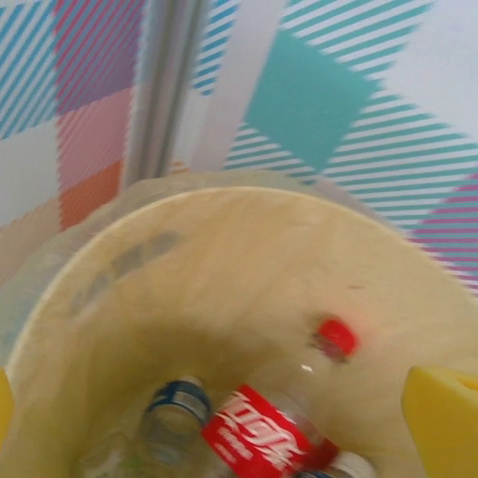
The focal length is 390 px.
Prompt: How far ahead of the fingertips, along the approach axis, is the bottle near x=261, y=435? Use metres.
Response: 0.096

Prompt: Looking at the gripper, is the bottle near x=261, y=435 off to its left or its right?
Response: right

